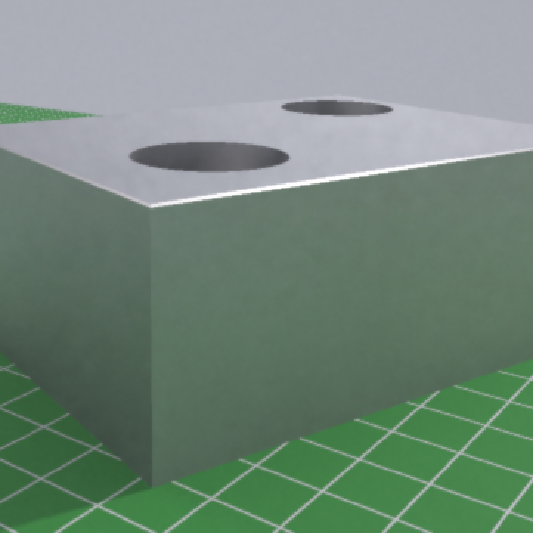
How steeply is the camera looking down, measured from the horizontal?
About 18 degrees.
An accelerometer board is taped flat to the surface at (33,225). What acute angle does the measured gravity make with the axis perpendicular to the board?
About 90 degrees.
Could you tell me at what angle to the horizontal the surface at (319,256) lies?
About 90 degrees.
